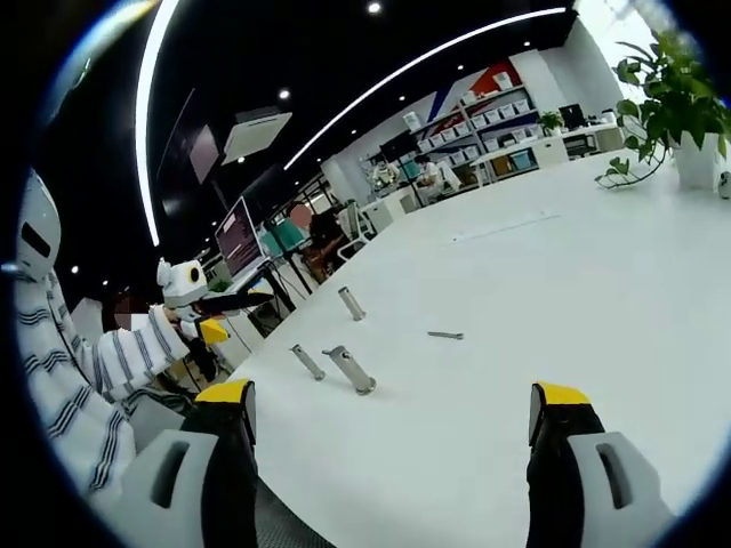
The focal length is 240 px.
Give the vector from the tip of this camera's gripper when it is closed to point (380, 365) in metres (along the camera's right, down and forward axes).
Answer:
(-0.005, 0.050, 0.171)

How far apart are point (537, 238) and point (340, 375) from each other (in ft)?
1.304

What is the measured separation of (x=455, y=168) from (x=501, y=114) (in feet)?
5.639

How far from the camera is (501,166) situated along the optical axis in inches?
165.19

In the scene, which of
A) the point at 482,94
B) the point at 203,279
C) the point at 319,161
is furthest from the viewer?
the point at 319,161

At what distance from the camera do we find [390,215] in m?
3.646

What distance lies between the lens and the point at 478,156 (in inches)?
176.07

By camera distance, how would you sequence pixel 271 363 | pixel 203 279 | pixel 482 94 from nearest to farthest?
1. pixel 203 279
2. pixel 271 363
3. pixel 482 94

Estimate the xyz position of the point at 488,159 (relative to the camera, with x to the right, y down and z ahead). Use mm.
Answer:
(1339, -1502, 2555)

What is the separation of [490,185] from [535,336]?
927 mm

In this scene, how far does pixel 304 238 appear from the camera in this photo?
196.5cm

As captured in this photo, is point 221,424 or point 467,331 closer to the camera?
point 221,424

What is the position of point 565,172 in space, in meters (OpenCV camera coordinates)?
(0.635, -0.365, 0.591)

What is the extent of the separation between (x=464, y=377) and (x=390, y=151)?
13.864 ft

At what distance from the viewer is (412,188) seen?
3.935 m

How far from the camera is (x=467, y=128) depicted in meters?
4.231

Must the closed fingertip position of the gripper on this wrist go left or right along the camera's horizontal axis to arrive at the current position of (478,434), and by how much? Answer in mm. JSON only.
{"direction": "right", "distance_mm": 73}

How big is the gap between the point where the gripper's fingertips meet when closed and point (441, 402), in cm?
10.7

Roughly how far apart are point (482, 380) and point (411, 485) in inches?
4.54

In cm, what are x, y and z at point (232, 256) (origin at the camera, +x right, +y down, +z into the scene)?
(-61.0, -9.3, 85.4)

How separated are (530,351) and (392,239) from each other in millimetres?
759

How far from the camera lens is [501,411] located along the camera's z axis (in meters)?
0.159

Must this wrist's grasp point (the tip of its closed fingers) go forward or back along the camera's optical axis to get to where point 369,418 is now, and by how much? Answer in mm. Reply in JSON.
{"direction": "forward", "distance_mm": 99}

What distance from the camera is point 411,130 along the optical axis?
487.8cm

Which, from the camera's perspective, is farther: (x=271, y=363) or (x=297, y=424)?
(x=271, y=363)

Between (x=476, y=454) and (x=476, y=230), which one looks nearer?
(x=476, y=454)

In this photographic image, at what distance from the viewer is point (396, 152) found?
3.709 metres
